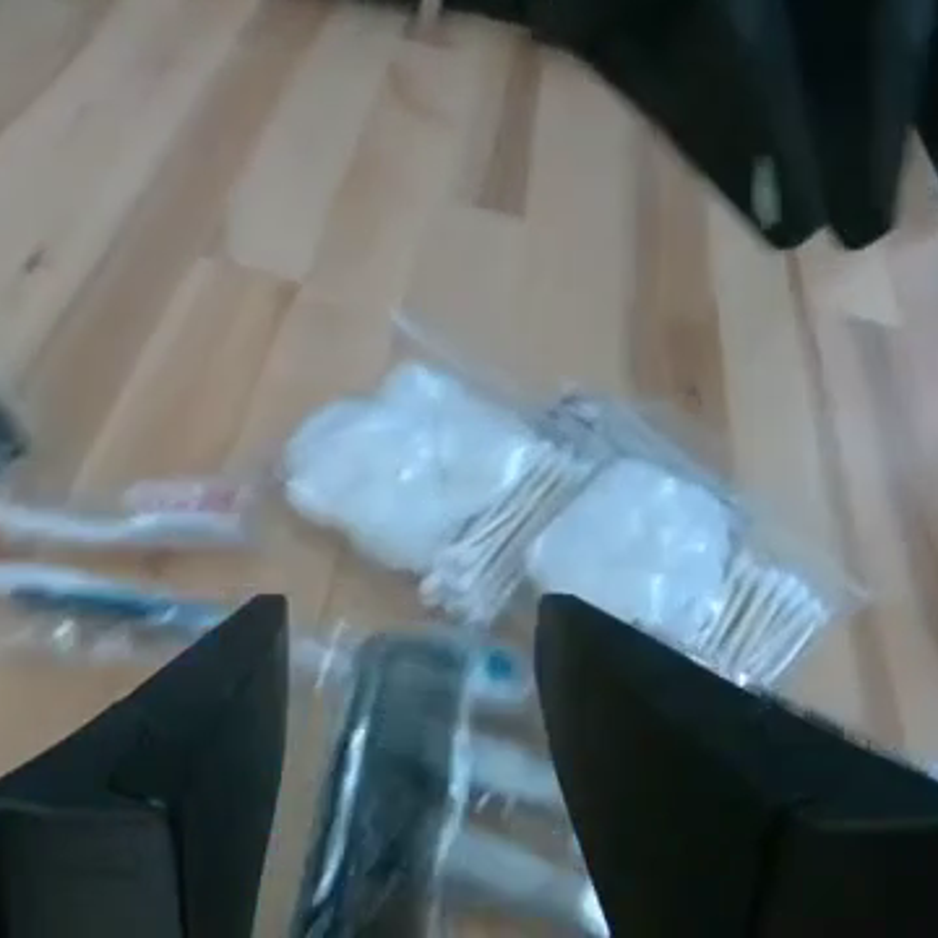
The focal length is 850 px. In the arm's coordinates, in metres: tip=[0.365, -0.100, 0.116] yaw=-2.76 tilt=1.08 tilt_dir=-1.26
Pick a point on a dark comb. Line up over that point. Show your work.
Dark comb: pixel (397, 782)
Where the gripper would land: (332, 890)
Error right in the image ≈ 0.016 m
Error up in the image ≈ 0.026 m
Image right, in the arm's axes = (cos(yaw), sin(yaw)) = (cos(-2.76), sin(-2.76)) = (-0.928, -0.372)
Image up, in the arm's axes = (-sin(yaw), cos(yaw)) = (0.372, -0.928)
Move = error right × image right + error up × image up = 0.016 × (-0.928, -0.372) + 0.026 × (0.372, -0.928) = (-0.005, -0.030) m
New position = tip + move = (0.365, -0.100) + (-0.005, -0.030) = (0.360, -0.130) m
Length of the move = √((-0.005)² + (-0.030)²) = 0.030 m
Lined up to begin with (within 0.02 m)? 0.030 ≥ 0.02, so no
